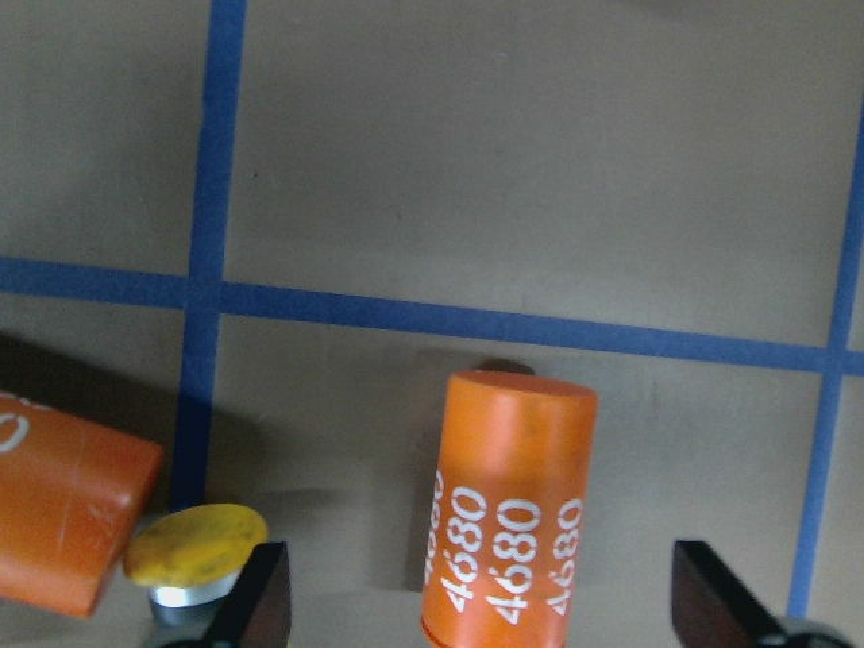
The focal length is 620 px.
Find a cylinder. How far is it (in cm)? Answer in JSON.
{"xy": [510, 478], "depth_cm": 17.3}
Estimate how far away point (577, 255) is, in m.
0.220
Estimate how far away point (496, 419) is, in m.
0.174
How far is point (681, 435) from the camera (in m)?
0.237
